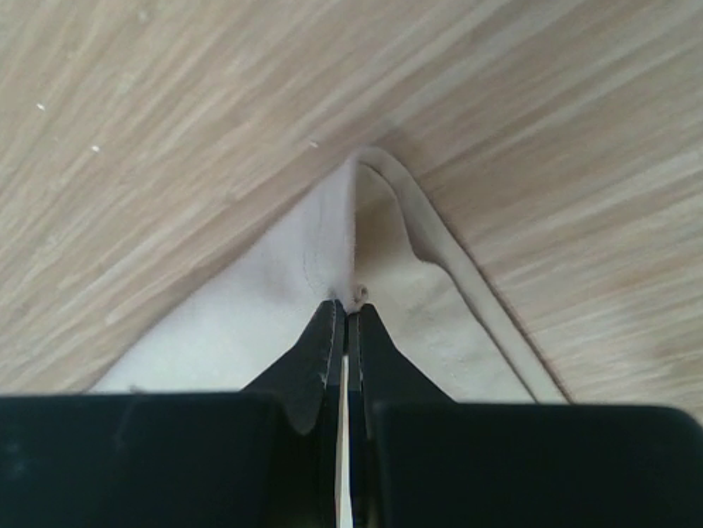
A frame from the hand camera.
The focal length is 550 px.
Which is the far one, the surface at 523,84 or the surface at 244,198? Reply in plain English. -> I'd go with the surface at 244,198.
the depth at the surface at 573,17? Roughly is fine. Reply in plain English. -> About 14 cm from the camera.
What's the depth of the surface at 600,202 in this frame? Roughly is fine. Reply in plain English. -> Depth: 15 cm.
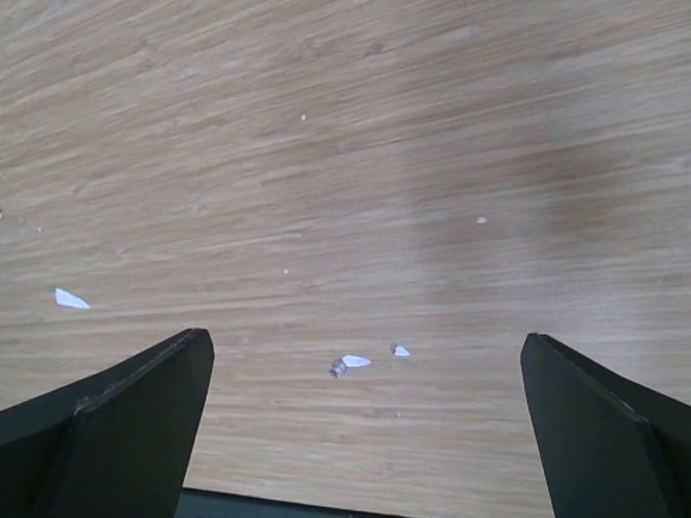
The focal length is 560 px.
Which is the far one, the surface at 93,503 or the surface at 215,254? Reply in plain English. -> I'd go with the surface at 215,254.
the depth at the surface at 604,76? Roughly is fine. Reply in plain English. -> About 21 cm from the camera.
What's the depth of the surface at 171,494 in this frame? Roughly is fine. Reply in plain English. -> Depth: 12 cm.
